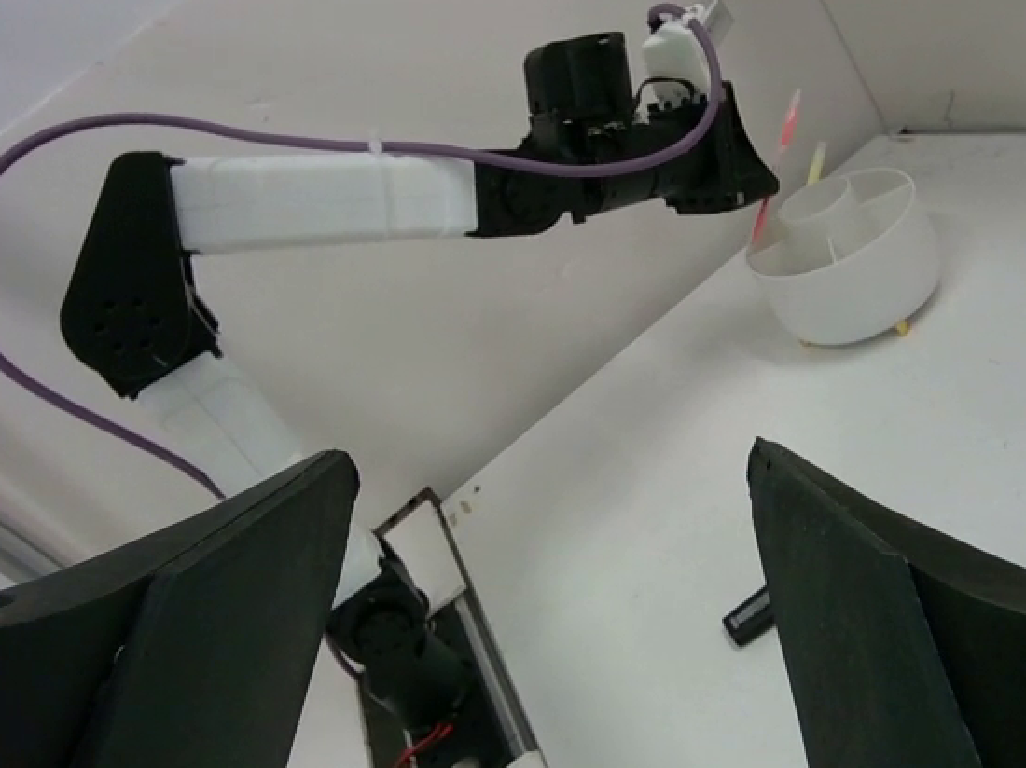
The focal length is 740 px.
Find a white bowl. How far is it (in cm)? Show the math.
Position in the image: (844, 267)
Opposite edges: (765, 294), (929, 223)
Size in the image = √((929 − 765)² + (294 − 223)²) = 179 px
Real size ≈ 13.7 cm
Depth = focal length × real size ÷ size in the image = 740 × 13.7 ÷ 179 = 56.6 cm
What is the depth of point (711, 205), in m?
0.586
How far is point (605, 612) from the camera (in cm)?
56.4
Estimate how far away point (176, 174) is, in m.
0.409
